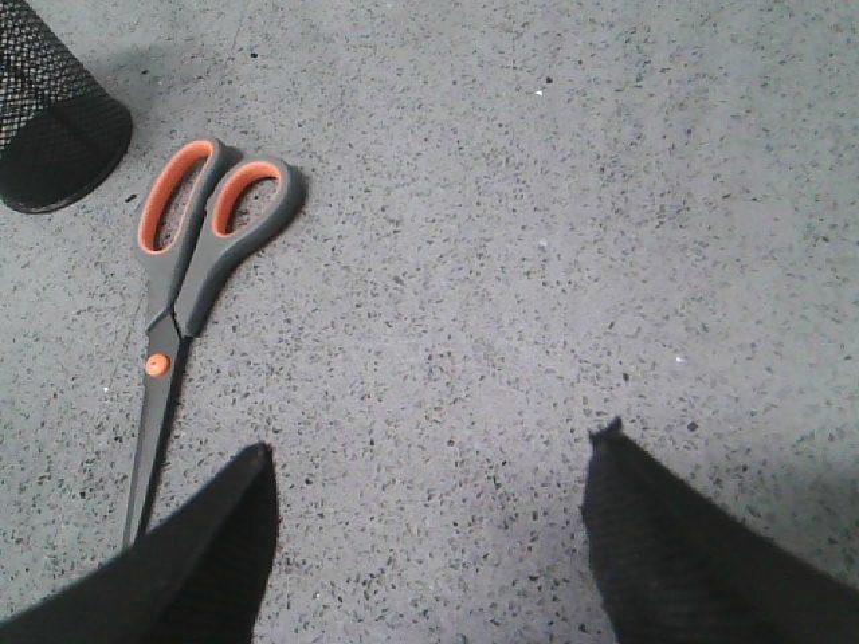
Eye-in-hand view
Query: Give the fingertip-relative position of the bin at [53, 113], gripper frame.
A) right by 18.2 cm, then up by 4.7 cm, then forward by 23.8 cm
B) left by 18.2 cm, then down by 4.7 cm, then forward by 23.8 cm
C) left by 18.2 cm, then up by 4.7 cm, then forward by 23.8 cm
D) right by 18.2 cm, then down by 4.7 cm, then forward by 23.8 cm
Result: C
